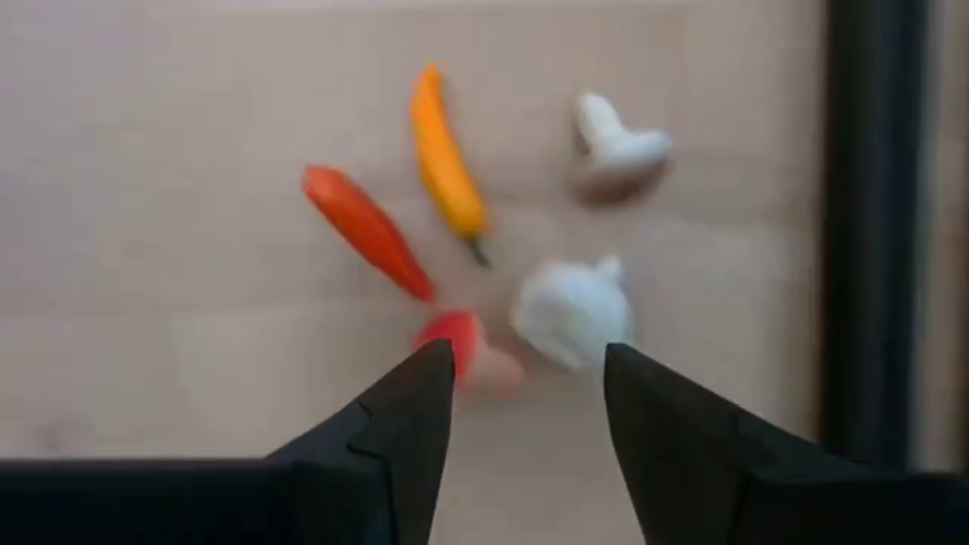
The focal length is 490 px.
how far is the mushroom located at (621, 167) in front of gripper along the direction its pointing about 4.5 cm
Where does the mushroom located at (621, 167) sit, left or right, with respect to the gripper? right
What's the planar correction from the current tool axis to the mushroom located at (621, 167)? 2.7 cm to the right; 3.6 cm up
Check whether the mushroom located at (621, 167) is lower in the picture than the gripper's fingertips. no
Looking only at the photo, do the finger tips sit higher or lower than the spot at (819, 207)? lower
